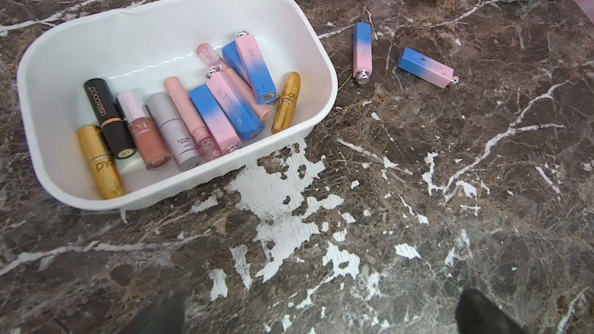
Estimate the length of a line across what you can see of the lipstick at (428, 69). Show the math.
Real span ≈ 8.0 cm
Edge pixels: (401, 56), (457, 83)
Span in pixels = sqrt((457 - 401)^2 + (83 - 56)^2) = 62 px
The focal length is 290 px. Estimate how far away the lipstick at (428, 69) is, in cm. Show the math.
Distance from the camera = focal length * real span / span in pixels = 290 * 8.0 / 62 = 37.4 cm
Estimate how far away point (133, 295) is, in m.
0.239
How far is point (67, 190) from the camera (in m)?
0.207
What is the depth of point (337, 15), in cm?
39.9
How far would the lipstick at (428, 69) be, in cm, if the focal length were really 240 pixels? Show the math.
Distance from the camera = focal length * real span / span in pixels = 240 * 8.0 / 62 = 31.0 cm
